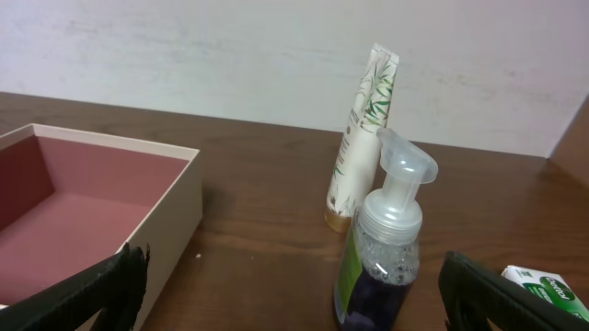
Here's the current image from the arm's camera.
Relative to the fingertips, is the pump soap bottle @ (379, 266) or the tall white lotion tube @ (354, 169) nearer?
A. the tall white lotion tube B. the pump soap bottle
B. the pump soap bottle
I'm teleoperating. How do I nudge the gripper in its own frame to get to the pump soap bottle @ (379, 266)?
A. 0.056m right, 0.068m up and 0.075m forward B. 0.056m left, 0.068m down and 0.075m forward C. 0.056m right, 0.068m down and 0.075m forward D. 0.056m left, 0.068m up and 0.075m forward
C. 0.056m right, 0.068m down and 0.075m forward
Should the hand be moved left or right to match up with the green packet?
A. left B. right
B. right
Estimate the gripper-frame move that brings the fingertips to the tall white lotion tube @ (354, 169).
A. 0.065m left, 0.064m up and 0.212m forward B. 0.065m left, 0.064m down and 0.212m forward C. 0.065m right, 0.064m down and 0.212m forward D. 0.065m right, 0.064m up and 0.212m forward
C. 0.065m right, 0.064m down and 0.212m forward
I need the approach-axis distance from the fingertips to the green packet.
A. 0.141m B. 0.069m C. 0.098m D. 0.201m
A. 0.141m
